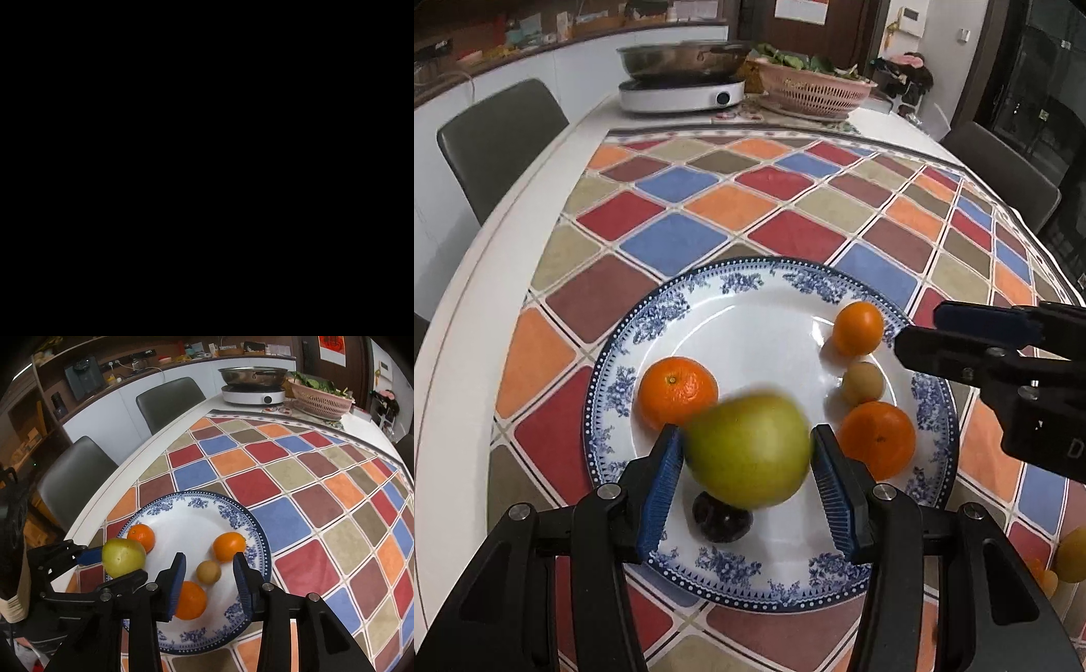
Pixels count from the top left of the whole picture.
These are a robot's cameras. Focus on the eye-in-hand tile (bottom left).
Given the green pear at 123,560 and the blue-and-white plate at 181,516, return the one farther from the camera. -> The blue-and-white plate, by depth.
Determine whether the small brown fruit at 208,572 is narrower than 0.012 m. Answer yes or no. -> no
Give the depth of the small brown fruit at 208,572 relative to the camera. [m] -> 0.152 m, roughly.
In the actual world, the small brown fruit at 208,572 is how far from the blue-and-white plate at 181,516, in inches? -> I'd say 3.8 in.
